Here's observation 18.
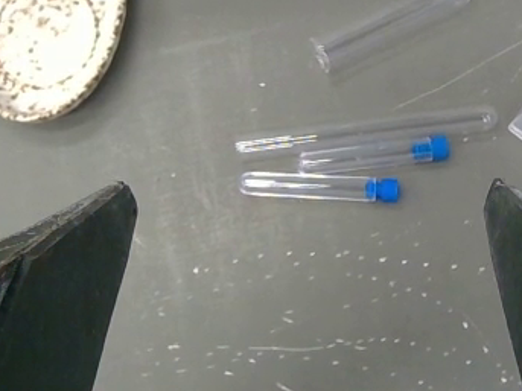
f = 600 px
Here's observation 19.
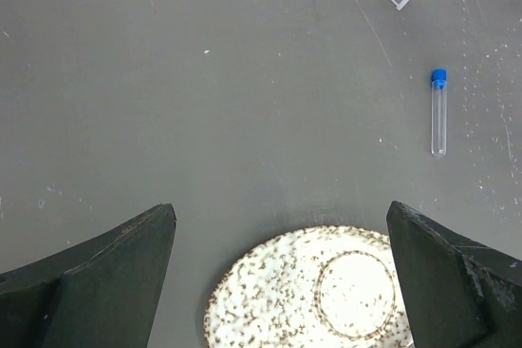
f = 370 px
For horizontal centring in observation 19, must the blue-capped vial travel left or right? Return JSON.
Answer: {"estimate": "left"}
